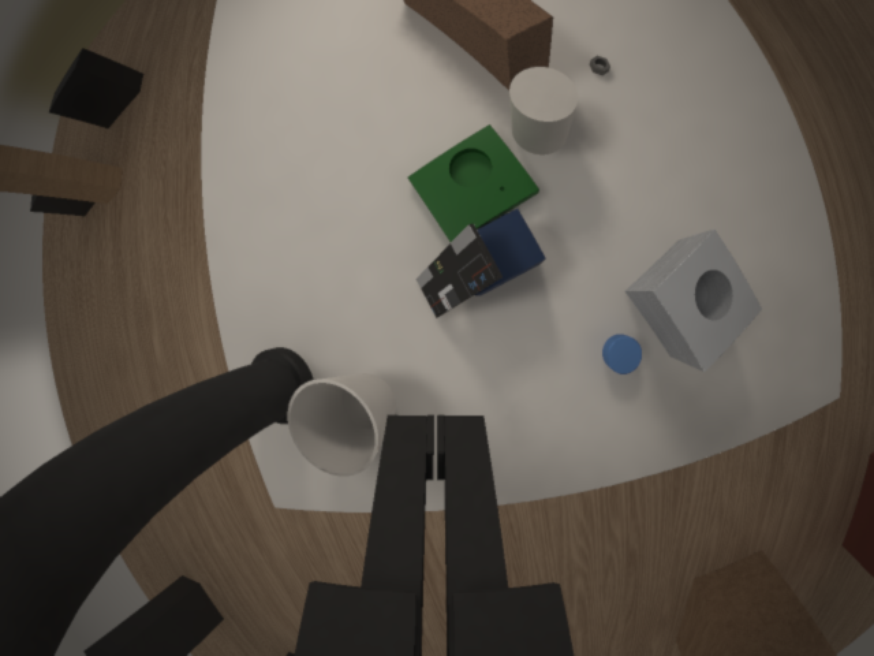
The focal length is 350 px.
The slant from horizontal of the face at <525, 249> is 0 deg.
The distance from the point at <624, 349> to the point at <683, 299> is 3 inches.
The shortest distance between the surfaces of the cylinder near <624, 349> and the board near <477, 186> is 6 inches.
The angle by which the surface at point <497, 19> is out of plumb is 89 deg.
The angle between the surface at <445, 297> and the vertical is 39 deg.
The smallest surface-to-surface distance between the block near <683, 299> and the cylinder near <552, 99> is 6 inches.
